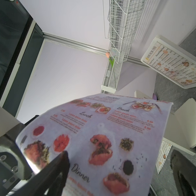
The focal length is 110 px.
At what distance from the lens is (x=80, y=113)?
0.136 meters

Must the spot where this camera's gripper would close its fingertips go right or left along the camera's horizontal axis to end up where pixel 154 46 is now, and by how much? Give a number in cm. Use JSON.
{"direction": "right", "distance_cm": 15.0}

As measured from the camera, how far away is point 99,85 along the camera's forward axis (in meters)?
0.881

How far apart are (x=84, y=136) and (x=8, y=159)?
12.1 centimetres

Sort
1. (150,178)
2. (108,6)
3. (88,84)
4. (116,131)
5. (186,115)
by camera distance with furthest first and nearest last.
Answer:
(88,84) → (108,6) → (186,115) → (116,131) → (150,178)

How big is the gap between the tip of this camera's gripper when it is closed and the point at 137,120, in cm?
3.8

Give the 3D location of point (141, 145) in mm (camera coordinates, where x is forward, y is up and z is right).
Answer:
(89, -38, 37)

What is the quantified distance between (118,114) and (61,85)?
85.9cm

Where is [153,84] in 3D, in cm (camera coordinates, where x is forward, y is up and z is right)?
(80.8, 10.1, 44.8)

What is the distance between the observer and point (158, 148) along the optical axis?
0.271 ft

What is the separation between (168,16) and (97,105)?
0.550m

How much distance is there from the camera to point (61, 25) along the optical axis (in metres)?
0.794

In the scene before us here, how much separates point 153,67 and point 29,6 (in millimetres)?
816

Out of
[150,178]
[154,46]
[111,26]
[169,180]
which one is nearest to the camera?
[150,178]

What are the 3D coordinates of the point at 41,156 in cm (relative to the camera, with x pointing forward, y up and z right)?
(11.4, -5.0, -5.0)

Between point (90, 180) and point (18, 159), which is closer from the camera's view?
point (90, 180)

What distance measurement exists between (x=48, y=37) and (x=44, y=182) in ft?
3.565

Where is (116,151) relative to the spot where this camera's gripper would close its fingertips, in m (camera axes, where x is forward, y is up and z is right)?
(-0.001, 0.006, -0.003)

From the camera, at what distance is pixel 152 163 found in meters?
0.077

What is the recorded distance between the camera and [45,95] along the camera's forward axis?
925 mm

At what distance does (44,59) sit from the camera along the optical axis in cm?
97.6

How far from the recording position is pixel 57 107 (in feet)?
0.518

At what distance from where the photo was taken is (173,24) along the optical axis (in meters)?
0.450

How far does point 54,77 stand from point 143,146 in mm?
946

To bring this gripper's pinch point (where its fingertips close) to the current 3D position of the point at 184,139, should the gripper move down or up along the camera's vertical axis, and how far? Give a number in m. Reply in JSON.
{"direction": "down", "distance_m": 0.076}

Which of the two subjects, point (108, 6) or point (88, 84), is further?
point (88, 84)

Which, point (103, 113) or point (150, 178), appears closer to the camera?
point (150, 178)
